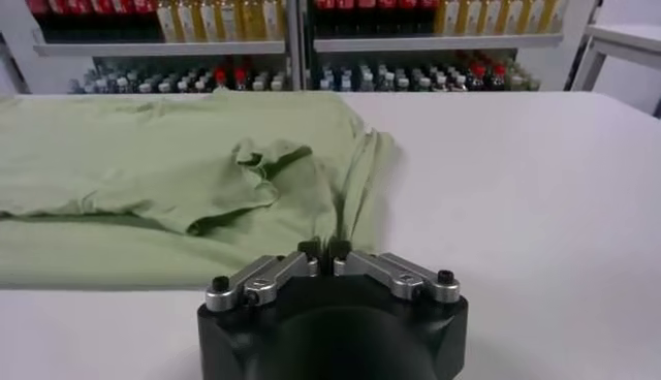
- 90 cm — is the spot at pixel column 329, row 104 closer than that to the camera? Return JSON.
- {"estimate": true}
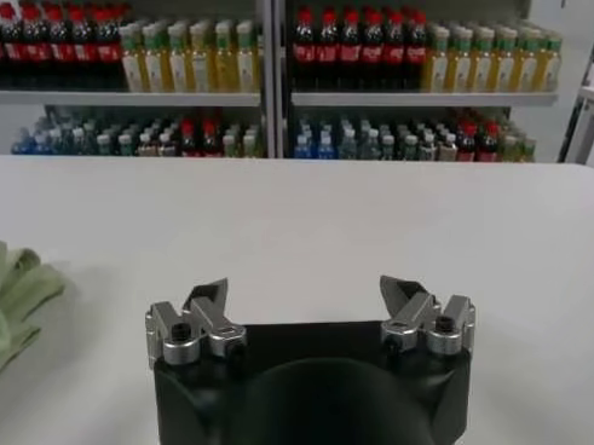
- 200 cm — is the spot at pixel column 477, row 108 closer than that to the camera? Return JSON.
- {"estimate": true}
